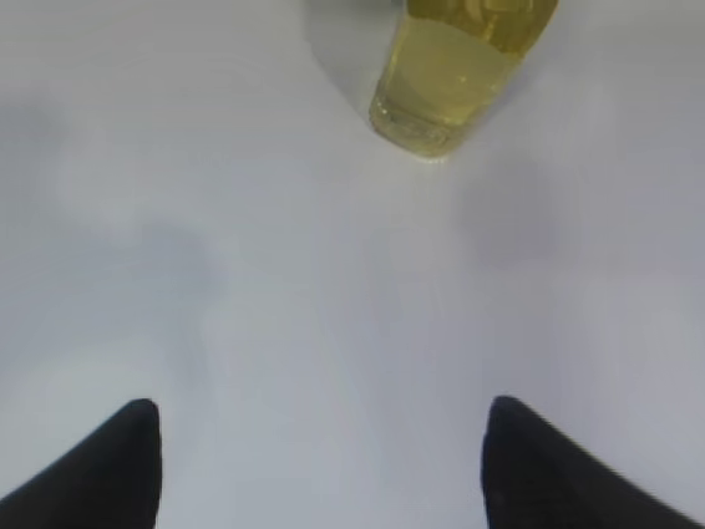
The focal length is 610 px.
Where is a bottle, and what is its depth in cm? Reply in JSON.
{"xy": [458, 49], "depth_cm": 27.5}
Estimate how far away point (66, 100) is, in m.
0.38
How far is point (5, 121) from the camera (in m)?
0.38
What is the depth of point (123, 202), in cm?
37.2
